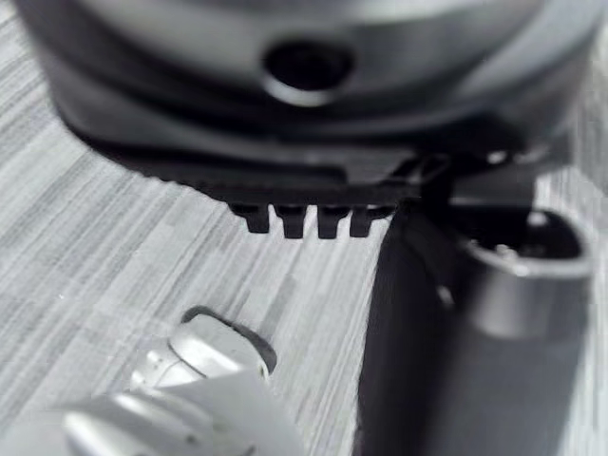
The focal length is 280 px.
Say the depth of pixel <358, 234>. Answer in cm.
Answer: 14.7 cm.
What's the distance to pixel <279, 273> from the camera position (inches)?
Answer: 22.2 in.
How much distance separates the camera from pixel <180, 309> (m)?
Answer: 0.490 m.
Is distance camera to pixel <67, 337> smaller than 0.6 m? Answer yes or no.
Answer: Yes.
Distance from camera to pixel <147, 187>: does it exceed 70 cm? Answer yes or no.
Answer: No.
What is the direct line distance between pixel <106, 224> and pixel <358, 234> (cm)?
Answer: 48.9 cm.
